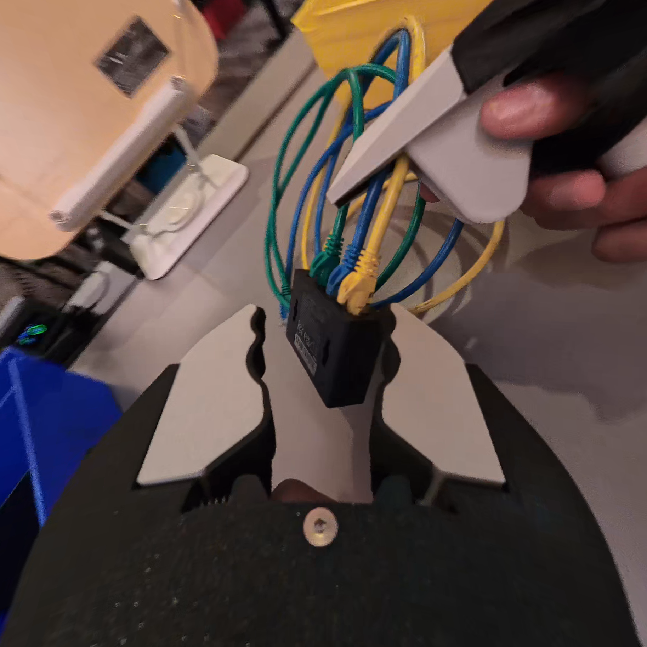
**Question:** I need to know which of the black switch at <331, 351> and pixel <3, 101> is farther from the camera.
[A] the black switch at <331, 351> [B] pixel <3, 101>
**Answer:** [B] pixel <3, 101>

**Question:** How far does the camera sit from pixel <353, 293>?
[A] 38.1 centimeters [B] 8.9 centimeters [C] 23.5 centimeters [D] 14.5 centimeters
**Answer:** [D] 14.5 centimeters

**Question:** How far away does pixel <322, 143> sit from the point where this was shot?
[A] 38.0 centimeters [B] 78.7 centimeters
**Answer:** [A] 38.0 centimeters

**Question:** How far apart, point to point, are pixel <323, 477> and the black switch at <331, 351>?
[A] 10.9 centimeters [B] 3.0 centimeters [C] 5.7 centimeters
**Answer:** [A] 10.9 centimeters

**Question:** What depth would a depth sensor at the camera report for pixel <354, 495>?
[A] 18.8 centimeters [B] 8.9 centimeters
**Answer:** [A] 18.8 centimeters

